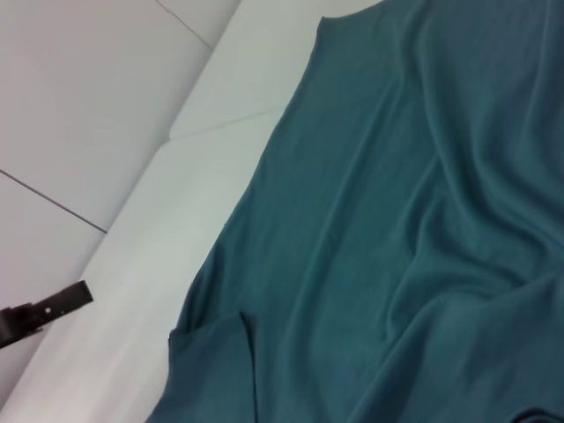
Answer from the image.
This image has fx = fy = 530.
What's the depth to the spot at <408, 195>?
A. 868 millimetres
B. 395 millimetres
B

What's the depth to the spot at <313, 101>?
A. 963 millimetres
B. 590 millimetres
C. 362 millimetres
B

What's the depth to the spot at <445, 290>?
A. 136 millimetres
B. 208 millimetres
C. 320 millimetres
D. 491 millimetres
C

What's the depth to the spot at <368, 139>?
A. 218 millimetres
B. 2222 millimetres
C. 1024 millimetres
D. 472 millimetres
D

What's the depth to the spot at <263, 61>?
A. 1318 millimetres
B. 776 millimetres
B

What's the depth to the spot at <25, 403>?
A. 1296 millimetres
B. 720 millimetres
B

